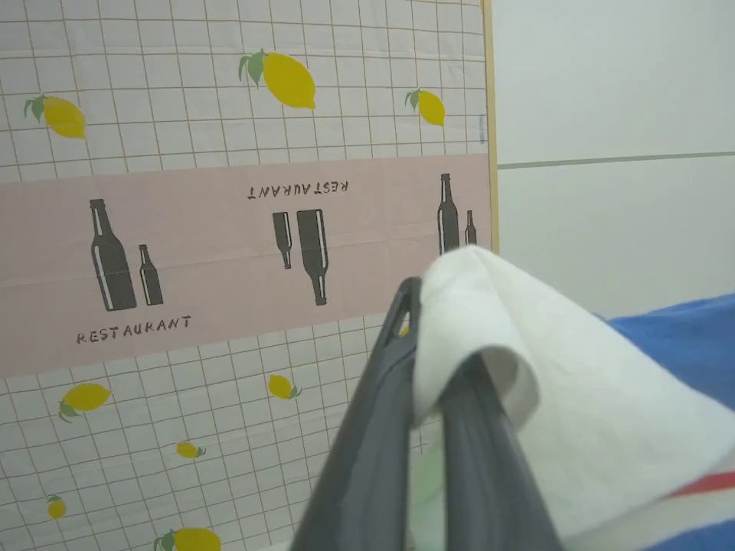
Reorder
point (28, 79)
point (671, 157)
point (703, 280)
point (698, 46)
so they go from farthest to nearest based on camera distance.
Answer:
point (703, 280), point (671, 157), point (698, 46), point (28, 79)

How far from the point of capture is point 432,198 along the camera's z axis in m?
0.712

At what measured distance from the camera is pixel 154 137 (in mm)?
619

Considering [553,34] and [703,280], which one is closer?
[553,34]

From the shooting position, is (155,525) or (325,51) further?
(155,525)

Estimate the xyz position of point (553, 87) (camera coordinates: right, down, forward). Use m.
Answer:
(0.342, -0.349, 0.638)

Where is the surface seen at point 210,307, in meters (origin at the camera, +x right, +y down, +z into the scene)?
(-0.276, 0.055, 0.697)

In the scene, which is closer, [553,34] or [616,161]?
[553,34]

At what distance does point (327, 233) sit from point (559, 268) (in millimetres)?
623

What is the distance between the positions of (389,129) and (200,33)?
1.090 feet

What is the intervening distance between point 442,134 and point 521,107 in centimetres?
15.1

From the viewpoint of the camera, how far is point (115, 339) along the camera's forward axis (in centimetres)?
68.5

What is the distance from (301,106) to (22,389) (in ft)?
2.227

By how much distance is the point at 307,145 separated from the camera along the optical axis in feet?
2.156

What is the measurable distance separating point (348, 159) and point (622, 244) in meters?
0.787

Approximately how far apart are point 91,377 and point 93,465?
18.1 cm

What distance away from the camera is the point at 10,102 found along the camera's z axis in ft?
1.893

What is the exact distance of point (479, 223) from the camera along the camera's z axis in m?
0.739

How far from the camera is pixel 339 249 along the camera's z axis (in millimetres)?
707

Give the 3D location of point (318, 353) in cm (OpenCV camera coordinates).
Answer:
(-9.3, 15.0, 74.3)

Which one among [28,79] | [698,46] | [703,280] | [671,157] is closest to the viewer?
[28,79]

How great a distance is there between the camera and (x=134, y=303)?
0.675 meters

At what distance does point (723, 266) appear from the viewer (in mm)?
1021
